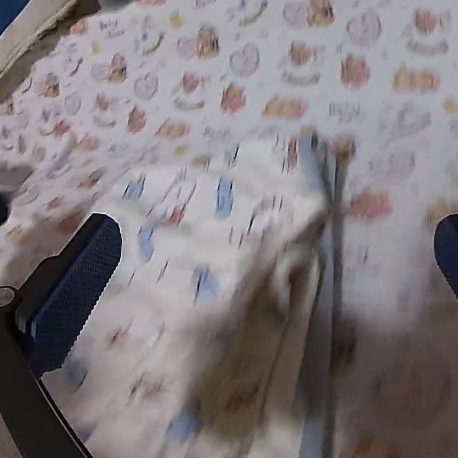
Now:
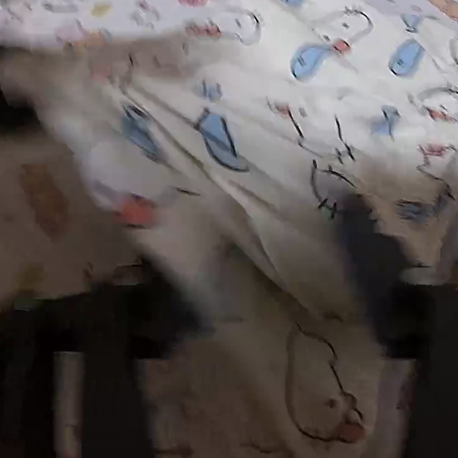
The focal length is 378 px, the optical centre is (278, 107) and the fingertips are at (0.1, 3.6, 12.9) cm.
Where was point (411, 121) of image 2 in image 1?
[225, 265]
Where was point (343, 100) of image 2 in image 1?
[162, 281]
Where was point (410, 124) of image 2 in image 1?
[225, 269]
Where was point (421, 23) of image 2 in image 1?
[239, 152]
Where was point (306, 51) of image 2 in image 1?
[141, 240]
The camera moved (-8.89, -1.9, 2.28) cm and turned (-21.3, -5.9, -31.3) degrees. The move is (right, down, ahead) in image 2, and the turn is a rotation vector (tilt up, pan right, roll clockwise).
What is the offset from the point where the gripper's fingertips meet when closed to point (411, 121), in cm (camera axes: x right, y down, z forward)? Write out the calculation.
Match in image 1: (225, 265)
Lens distortion: significant, but it mostly cancels in the depth
Without the rotation = (225, 265) rotated by (21.3, 5.9, 31.3) degrees = (233, 86)
Shift in x = 233 - 411 = -178 px
Pixels from centre = 233 - 278 = -45 px
Depth = (focal length * move right - pixels from centre * move ahead) / shift = (378 * (-8.89) - (-45) * 2.28) / (-178) = (-3360.42 - (-102.6)) / (-178) = -3257.82 / (-178) = 18.3 cm
Right of the camera: about 6.7 cm
Down from the camera: about 0.7 cm
From the fingertips = (right, down, depth) - fingertips = (6.7, 0.7, 18.3) - (0.1, 3.6, 12.9) = (6.6, -2.9, 5.4) cm
Would the fingertips close on that exact spot? no
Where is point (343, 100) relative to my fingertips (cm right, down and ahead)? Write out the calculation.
Match in image 1: (162, 281)
Lens distortion: too large to triangulate
Depth: about 19.8 cm
Right of the camera = (x - centre x) * depth / focal length = (343 - 278) * 19.8 / 378 = 3.4 cm
Down from the camera = (y - centre y) * depth / focal length = (100 - 107) * 19.8 / 378 = -0.4 cm
From the fingertips = (right, down, depth) - fingertips = (3.4, -0.4, 19.8) - (0.1, 3.6, 12.9) = (3.3, -4.0, 6.9) cm
Would the fingertips close on that exact spot? no
